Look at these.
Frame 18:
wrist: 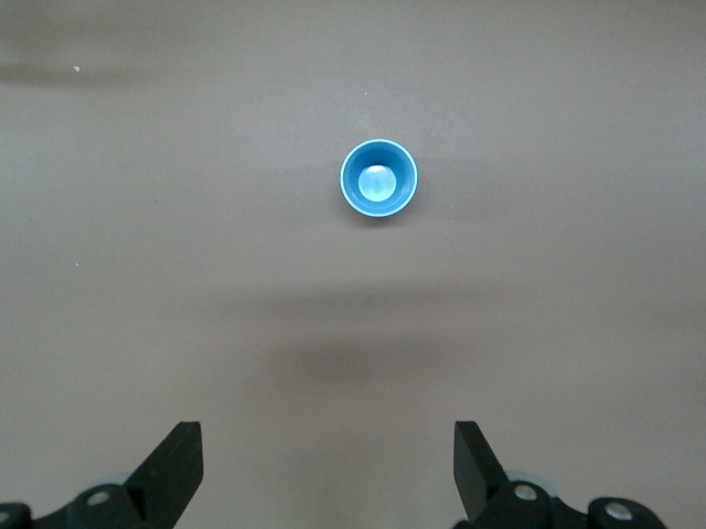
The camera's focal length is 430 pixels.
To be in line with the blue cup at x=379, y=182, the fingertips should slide 3.9 cm right.
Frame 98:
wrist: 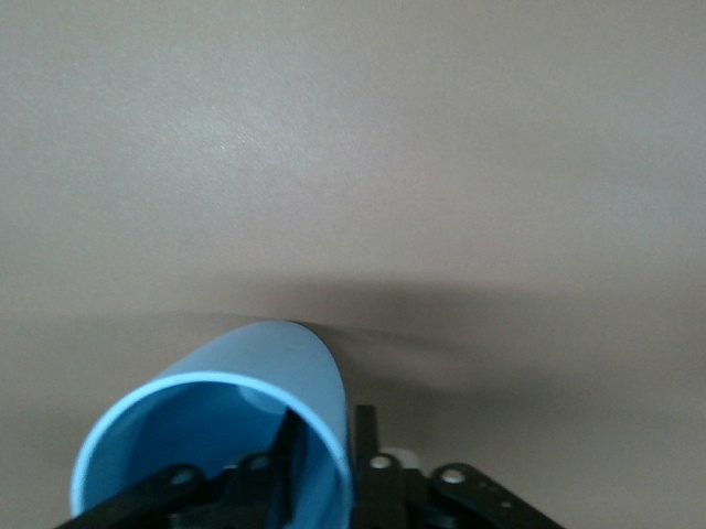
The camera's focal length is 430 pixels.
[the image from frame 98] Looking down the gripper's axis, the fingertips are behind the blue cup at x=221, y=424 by 2.4 cm.
